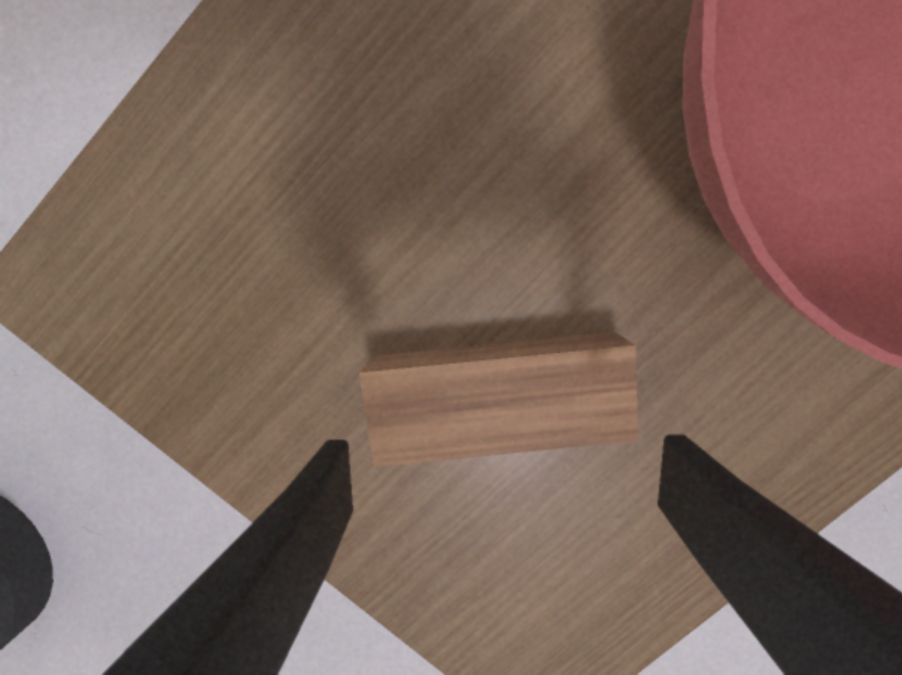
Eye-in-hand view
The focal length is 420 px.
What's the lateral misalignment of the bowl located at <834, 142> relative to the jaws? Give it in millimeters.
Right by 133 mm.

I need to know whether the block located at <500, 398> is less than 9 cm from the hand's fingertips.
Yes.

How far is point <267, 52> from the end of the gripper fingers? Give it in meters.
Around 0.172 m.

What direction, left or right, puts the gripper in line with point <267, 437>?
Left.

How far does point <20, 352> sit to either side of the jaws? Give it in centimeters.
Left by 20.0 cm.

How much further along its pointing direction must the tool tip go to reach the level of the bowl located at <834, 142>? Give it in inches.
Around 2.9 in.

